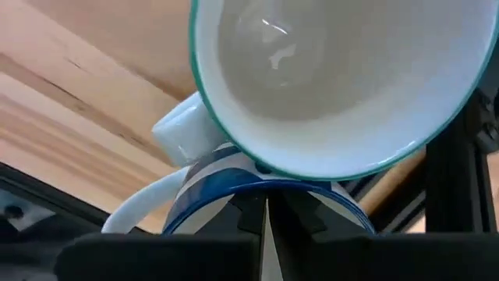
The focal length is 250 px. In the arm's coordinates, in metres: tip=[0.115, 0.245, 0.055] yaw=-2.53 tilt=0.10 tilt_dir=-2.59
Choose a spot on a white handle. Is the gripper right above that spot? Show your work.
White handle: pixel (182, 137)
Going straight down, the gripper lands at: (250, 126)
Offset right in the image ~ -0.038 m
Offset up in the image ~ 0.018 m (as if seen from straight overhead; perspective puts the point's pixel below the landing spot)
Image right, in the arm's axes = (cos(yaw), sin(yaw)) = (cos(-2.53), sin(-2.53)) = (-0.819, -0.574)
Image up, in the arm's axes = (-sin(yaw), cos(yaw)) = (0.574, -0.819)
Move = offset right * image right + offset up * image up = -0.038 * (-0.819, -0.574) + 0.018 * (0.574, -0.819) = (0.041, 0.007) m
Goal = tip + move = (0.115, 0.245) + (0.041, 0.007) = (0.156, 0.252) m
Distance to move = sqrt(0.041**2 + 0.007**2) = 0.042 m
Lined up (within 0.02 m)? 0.042 >= 0.02, so no
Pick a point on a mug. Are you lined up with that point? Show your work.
Mug: pixel (286, 59)
Going straight down, the gripper lands at: (250, 126)
Offset right in the image ~ 0.021 m
Offset up in the image ~ 0.047 m
Image right, in the arm's axes = (cos(yaw), sin(yaw)) = (cos(-2.53), sin(-2.53)) = (-0.819, -0.574)
Image up, in the arm's axes = (-sin(yaw), cos(yaw)) = (0.574, -0.819)
Move = offset right * image right + offset up * image up = 0.021 * (-0.819, -0.574) + 0.047 * (0.574, -0.819) = (0.010, -0.051) m
Goal = tip + move = (0.115, 0.245) + (0.010, -0.051) = (0.125, 0.194) m
Distance to move = sqrt(0.010**2 + (-0.051)**2) = 0.052 m
Lined up (within 0.02 m)? 0.052 >= 0.02, so no
